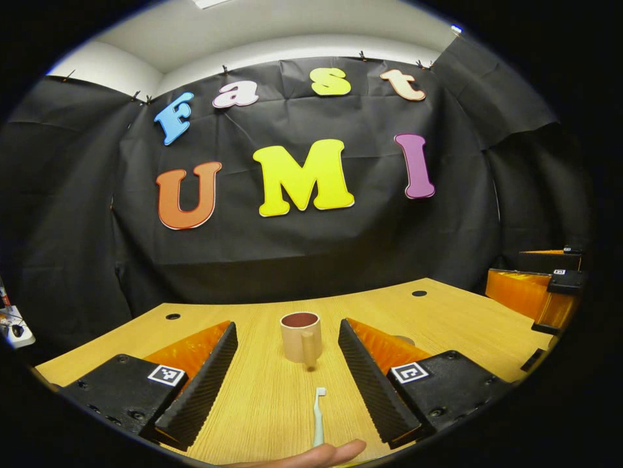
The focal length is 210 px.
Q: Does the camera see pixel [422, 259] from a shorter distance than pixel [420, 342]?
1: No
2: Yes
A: 1
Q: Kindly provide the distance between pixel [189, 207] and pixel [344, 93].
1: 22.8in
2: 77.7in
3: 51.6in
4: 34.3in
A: 4
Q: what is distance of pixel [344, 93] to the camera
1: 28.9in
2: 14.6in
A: 1
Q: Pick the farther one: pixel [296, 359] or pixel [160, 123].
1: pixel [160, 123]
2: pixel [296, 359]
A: 1
